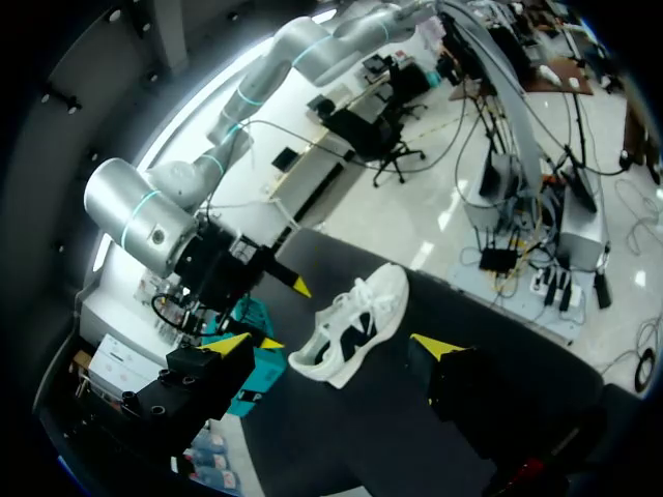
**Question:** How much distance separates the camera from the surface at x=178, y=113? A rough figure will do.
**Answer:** 188 cm.

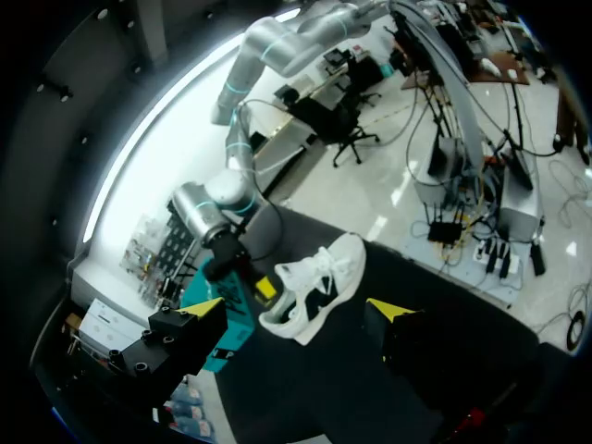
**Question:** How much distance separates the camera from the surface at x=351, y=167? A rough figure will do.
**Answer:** 212 cm.

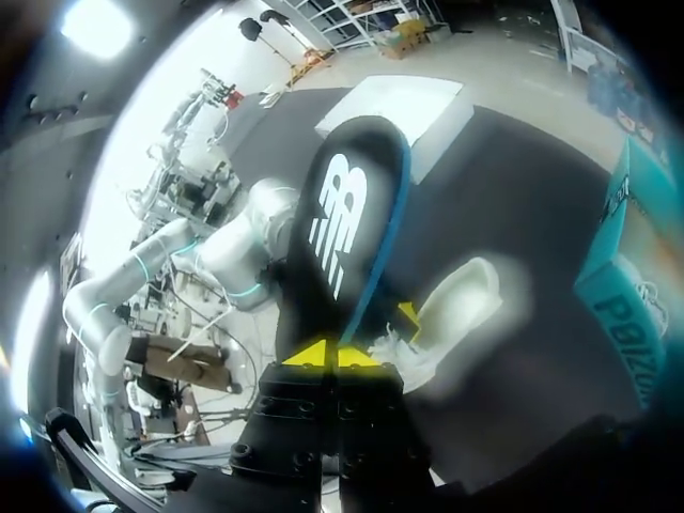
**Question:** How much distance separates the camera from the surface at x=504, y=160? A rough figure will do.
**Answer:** 35 cm.

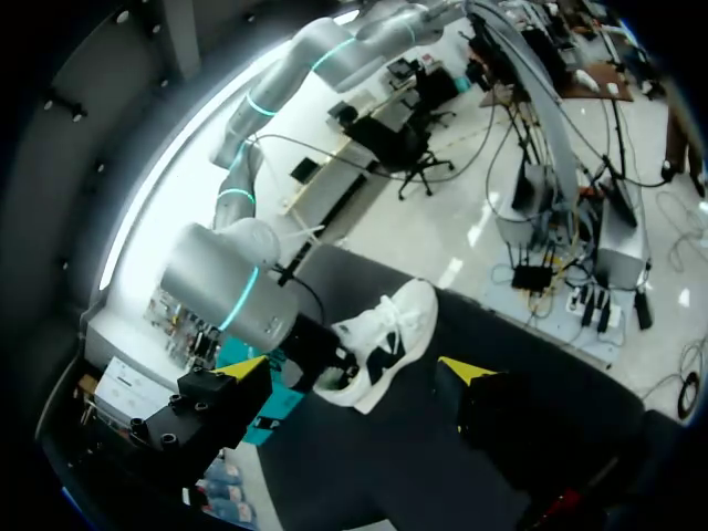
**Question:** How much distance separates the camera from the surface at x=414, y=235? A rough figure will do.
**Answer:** 191 cm.

